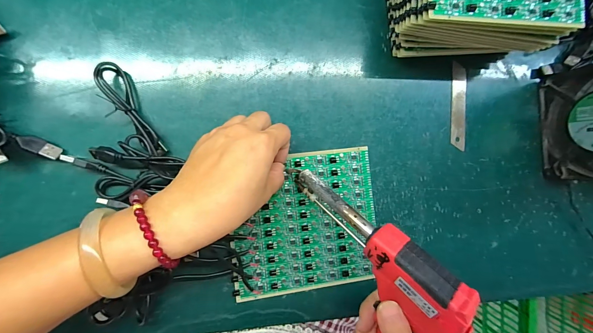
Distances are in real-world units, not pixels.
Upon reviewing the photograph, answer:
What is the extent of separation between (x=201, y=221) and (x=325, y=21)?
0.241m

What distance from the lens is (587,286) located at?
33.5 cm

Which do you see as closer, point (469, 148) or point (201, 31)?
point (201, 31)

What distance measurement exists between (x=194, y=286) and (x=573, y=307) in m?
1.392

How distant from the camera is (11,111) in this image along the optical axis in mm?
262

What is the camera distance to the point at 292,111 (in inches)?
11.54

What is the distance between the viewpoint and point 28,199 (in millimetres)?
264

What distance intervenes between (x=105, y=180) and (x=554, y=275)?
1.683 ft

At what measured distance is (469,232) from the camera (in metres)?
0.315

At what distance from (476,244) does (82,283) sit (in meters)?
0.369

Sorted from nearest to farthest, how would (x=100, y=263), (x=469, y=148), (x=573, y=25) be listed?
(x=100, y=263)
(x=573, y=25)
(x=469, y=148)

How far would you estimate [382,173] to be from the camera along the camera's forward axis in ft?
0.999

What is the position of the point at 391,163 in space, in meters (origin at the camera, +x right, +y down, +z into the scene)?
(0.106, -0.003, 0.306)

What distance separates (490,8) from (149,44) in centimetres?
31.6

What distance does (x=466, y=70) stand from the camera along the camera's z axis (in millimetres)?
315

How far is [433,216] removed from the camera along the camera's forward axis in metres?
0.311

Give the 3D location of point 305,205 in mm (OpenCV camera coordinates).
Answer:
(10, 40, 292)

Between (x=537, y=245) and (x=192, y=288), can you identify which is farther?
(x=537, y=245)

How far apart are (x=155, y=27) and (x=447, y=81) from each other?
31.7cm

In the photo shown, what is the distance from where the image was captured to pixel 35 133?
262mm

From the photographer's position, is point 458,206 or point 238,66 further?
point 458,206

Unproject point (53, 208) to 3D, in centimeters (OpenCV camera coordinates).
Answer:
(-22.7, 3.9, 26.7)

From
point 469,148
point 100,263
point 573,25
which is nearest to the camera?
point 100,263
